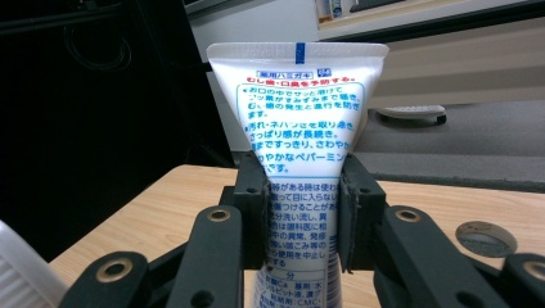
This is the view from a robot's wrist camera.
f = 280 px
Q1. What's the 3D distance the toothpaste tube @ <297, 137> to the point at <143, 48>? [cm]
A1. 128.8 centimeters.

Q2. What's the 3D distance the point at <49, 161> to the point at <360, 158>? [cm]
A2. 132.8 centimeters.

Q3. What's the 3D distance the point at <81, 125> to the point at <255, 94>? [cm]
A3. 112.6 centimeters.

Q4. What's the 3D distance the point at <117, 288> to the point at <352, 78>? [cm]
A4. 8.3 centimeters.

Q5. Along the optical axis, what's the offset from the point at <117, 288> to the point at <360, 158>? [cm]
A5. 142.3 centimeters.

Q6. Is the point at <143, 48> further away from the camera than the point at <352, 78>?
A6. Yes.

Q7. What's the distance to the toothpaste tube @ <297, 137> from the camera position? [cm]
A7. 8.9 centimeters.

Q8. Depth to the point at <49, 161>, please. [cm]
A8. 90.7 centimeters.

